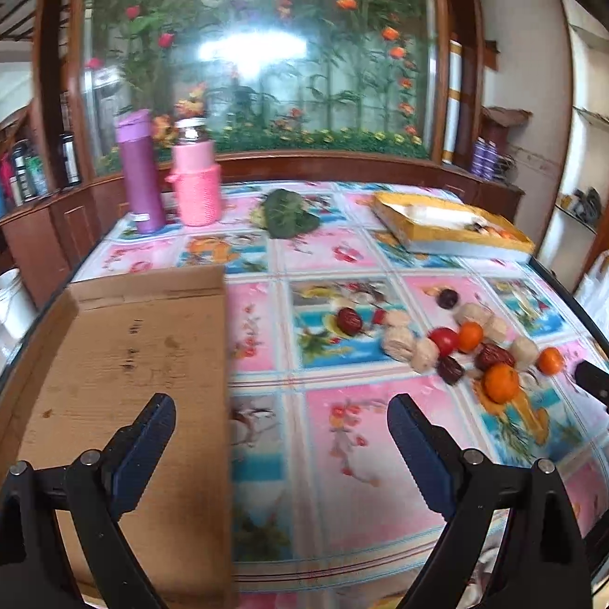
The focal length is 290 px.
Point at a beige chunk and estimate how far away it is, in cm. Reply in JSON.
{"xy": [399, 341], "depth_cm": 22.9}
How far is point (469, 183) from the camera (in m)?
1.168
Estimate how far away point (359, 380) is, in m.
0.228
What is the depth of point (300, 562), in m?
0.122
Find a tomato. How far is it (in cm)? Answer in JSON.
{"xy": [443, 337], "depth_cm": 23.1}
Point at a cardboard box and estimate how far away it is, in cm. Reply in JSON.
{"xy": [118, 341], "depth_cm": 25.5}
